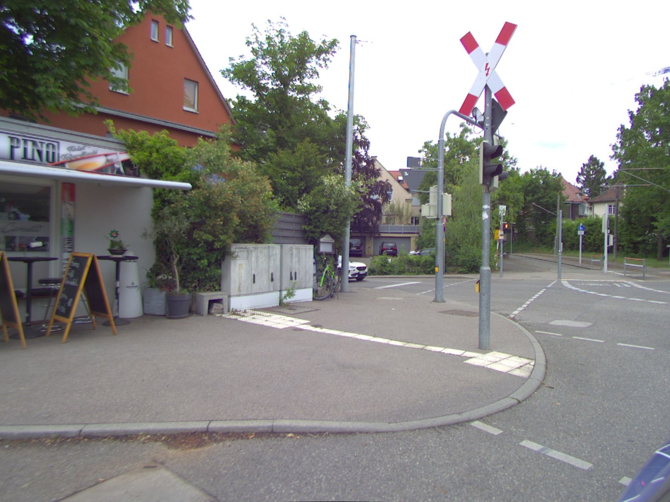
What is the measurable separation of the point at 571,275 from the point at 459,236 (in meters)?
6.64

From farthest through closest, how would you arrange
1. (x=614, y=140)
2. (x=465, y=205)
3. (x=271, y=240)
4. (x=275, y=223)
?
1. (x=614, y=140)
2. (x=465, y=205)
3. (x=275, y=223)
4. (x=271, y=240)

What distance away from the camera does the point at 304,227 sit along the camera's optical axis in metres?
11.4

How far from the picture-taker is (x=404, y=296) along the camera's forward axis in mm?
13111

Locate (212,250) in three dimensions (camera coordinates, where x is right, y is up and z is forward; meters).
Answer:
(-2.52, 0.00, 8.50)

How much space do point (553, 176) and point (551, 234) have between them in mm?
8948

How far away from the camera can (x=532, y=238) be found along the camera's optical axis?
69.5 metres

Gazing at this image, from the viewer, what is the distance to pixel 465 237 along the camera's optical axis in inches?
1046

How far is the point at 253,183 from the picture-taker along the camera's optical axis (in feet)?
28.7

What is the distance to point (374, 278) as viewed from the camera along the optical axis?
994 inches

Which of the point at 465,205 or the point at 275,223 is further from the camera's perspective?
the point at 465,205

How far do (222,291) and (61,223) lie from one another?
3.06m

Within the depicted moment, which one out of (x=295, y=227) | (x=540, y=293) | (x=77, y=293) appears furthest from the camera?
(x=540, y=293)

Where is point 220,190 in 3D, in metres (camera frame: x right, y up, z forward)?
(-2.25, 1.15, 8.13)

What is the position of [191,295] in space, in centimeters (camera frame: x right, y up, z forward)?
(-284, -84, 821)

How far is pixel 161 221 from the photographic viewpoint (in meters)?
7.82

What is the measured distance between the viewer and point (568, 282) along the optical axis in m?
18.2

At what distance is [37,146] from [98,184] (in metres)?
1.29

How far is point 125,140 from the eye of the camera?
8.02m

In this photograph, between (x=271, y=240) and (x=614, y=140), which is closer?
(x=271, y=240)

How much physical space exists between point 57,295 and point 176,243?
2.14m

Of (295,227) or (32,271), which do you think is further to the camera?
(295,227)

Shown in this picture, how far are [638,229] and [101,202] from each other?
47.9 metres
